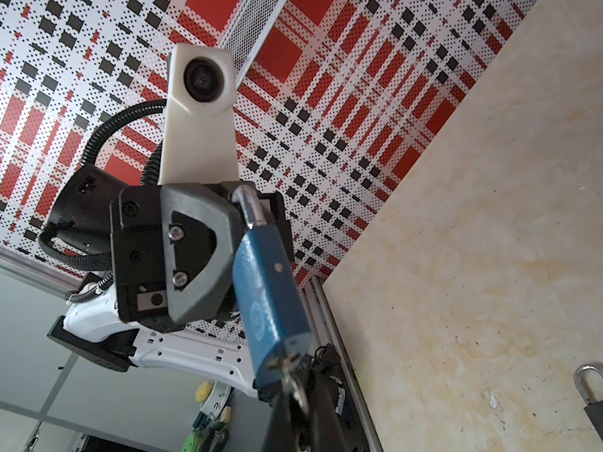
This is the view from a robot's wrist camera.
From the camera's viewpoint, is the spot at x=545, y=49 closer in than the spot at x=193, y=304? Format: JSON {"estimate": false}
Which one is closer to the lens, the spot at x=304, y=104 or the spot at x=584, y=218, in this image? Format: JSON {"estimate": "spot at x=584, y=218"}
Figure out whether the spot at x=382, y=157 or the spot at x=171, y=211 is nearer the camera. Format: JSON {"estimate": "spot at x=171, y=211"}
